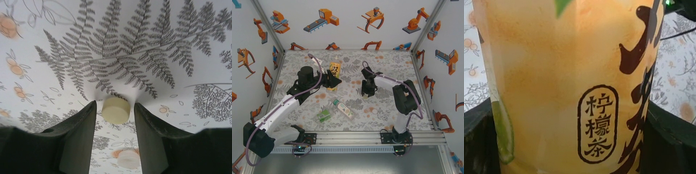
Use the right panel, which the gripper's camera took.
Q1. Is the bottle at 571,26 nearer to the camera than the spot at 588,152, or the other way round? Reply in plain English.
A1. Closer: the bottle at 571,26

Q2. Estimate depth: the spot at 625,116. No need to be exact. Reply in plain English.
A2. Somewhere near 0.08 m.

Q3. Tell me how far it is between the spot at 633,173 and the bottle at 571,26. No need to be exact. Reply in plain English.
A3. My estimate is 0.06 m.

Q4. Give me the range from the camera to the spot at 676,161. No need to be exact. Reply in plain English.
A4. It's roughly 0.07 m from the lens.

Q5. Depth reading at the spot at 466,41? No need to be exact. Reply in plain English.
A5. Looks like 0.37 m.

